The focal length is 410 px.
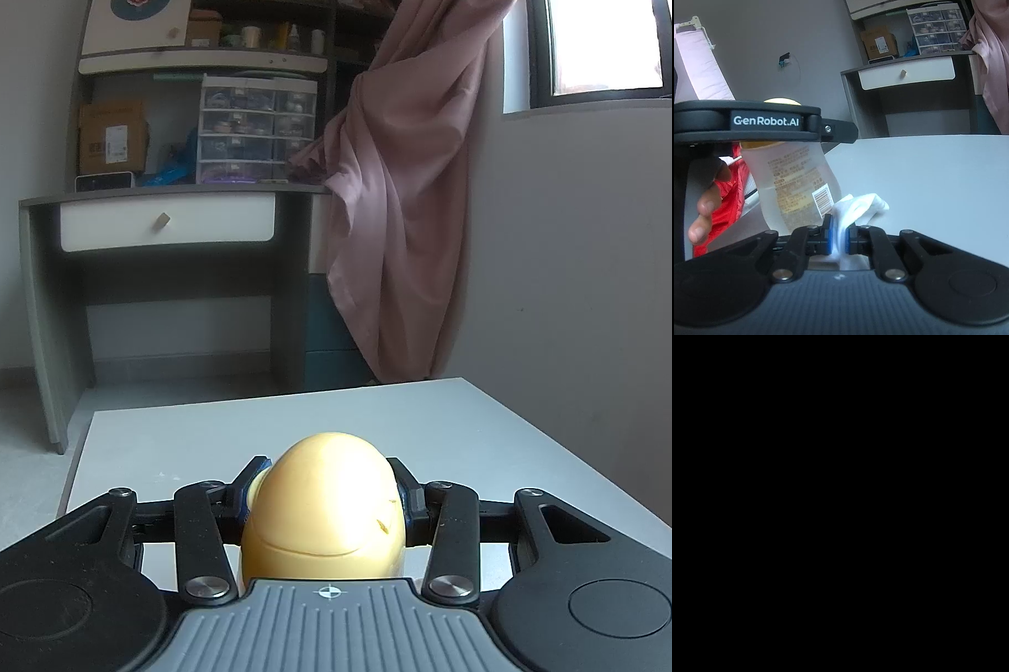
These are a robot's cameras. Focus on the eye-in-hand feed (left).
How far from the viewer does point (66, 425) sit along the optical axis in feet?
3.748

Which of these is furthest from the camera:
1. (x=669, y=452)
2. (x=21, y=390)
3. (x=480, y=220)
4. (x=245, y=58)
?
(x=21, y=390)

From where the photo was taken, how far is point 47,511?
2.779 ft

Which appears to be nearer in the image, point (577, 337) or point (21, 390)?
point (577, 337)

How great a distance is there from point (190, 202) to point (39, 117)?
37.56 inches

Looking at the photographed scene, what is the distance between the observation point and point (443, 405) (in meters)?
0.448

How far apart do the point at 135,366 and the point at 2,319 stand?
662 millimetres

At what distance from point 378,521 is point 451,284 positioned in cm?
113.7

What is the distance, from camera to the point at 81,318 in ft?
4.687

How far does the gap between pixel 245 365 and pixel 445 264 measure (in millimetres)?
969

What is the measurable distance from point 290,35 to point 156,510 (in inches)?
65.69

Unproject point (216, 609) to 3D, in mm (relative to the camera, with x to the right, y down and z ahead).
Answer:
(-19, 42, 53)

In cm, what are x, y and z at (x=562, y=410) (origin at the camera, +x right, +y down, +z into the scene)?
(51.4, 15.7, 83.5)

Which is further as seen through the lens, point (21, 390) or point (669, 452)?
point (21, 390)

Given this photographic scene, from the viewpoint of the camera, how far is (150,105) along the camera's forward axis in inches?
50.99

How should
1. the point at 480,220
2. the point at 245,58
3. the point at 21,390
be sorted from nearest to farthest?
1. the point at 480,220
2. the point at 245,58
3. the point at 21,390

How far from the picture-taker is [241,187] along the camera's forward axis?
1.048 meters

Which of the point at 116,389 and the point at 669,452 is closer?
the point at 669,452

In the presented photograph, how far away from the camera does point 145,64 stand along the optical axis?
1.109 meters

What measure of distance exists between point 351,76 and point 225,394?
4.296 ft

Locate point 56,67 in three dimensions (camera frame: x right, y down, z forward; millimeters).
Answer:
(-1094, -1108, 1119)

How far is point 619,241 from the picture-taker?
2.234 feet

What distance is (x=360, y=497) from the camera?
0.299 ft
